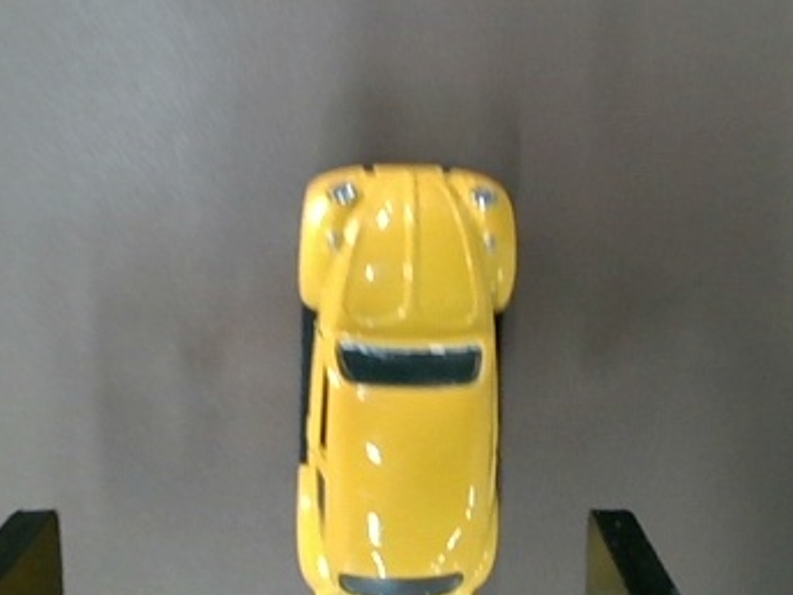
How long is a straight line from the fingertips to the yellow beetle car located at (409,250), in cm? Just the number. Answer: 5.4
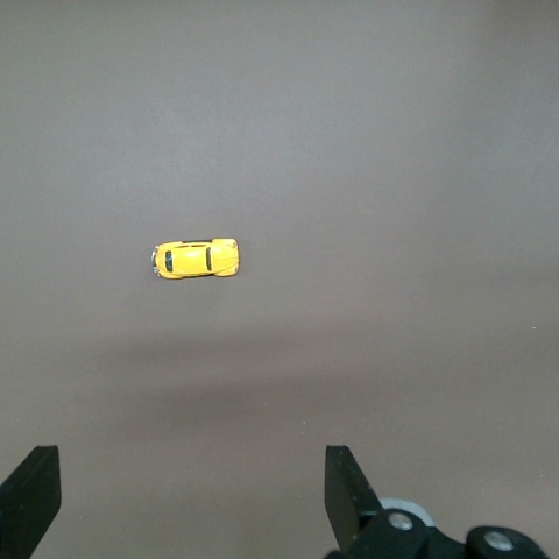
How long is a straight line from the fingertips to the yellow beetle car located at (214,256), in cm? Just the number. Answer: 41.5
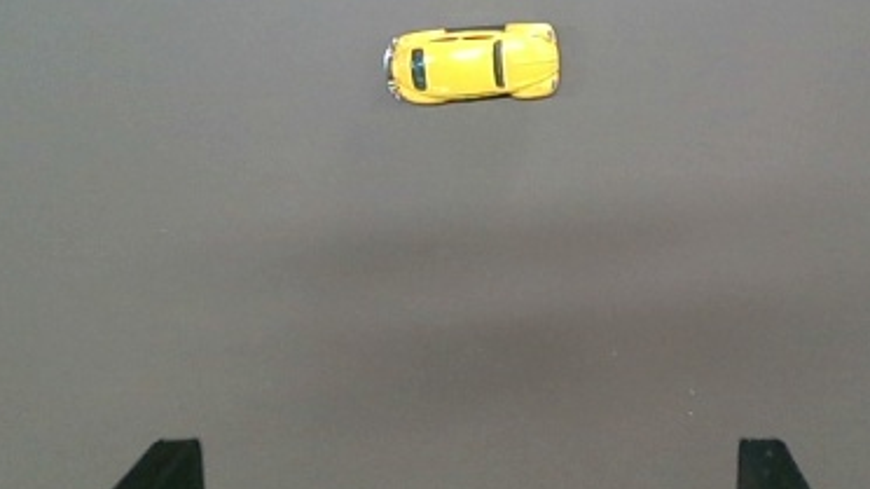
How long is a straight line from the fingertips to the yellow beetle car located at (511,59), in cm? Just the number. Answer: 41.5
